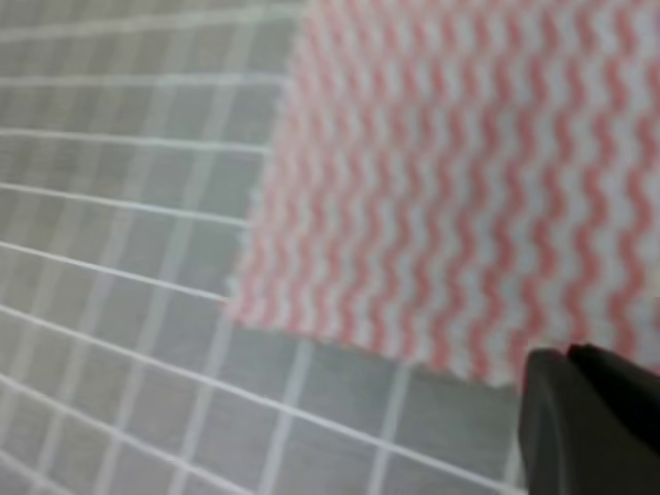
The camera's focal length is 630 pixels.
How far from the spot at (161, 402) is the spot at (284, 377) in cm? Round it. 7 cm
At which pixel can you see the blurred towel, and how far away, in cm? (464, 175), 25 cm
